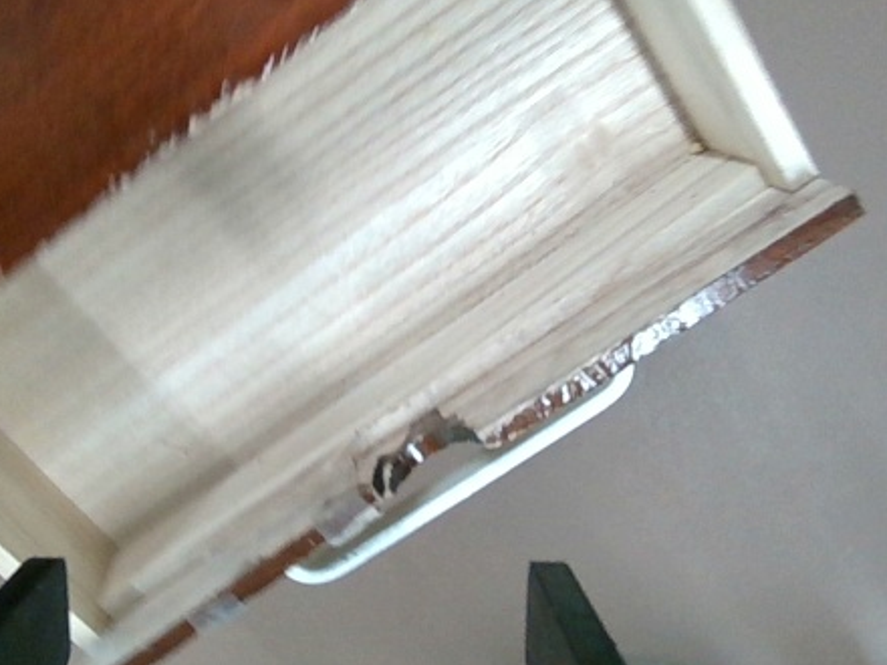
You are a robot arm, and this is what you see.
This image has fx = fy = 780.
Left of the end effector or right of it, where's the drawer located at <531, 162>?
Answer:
Right
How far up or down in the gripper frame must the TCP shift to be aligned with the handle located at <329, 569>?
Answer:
2.4 inches down
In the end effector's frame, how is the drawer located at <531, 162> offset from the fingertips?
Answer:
3.2 inches to the right, 4.2 inches up, 5.8 inches forward
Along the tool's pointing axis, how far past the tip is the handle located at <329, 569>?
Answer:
6.1 inches
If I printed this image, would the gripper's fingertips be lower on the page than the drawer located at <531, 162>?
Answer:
Yes
